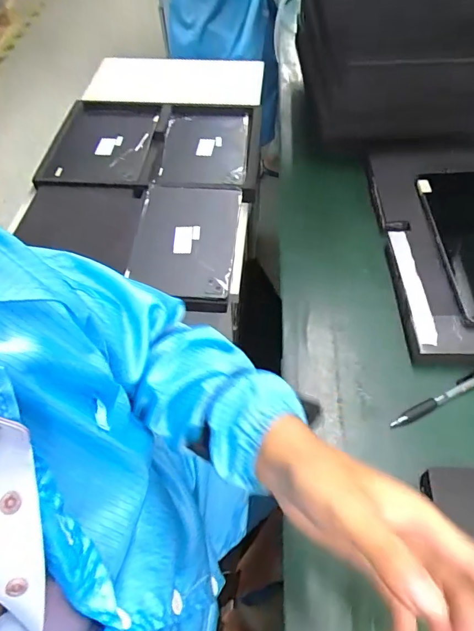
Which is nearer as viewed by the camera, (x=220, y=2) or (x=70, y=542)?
(x=70, y=542)

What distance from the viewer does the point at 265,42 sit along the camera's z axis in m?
1.134

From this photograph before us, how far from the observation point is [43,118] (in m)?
1.944

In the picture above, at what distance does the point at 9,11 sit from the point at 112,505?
2642 mm

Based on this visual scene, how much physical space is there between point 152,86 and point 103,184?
532mm

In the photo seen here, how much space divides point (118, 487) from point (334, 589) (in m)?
0.222

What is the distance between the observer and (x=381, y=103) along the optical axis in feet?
1.902

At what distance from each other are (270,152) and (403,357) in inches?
48.19

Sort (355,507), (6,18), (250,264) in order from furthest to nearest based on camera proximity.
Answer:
(6,18), (250,264), (355,507)

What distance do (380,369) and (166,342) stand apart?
0.238 meters

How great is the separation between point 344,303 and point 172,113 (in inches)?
25.72

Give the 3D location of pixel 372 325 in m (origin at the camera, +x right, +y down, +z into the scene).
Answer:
(0.158, 0.011, 0.508)

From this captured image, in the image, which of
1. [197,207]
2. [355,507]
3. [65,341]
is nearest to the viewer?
[355,507]

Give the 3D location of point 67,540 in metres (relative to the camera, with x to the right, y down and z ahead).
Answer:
(-0.102, 0.135, 0.261)

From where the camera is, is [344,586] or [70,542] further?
[344,586]

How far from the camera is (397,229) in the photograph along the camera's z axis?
0.569m

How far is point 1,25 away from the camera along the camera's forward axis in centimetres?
209.4

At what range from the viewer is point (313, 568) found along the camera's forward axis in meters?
0.400

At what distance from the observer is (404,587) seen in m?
0.208

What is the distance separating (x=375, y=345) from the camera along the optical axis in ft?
1.623

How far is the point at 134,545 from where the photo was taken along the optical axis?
36.8cm

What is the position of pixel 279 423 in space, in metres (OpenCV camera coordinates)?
(0.031, 0.079, 0.318)

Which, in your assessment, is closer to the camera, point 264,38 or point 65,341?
point 65,341
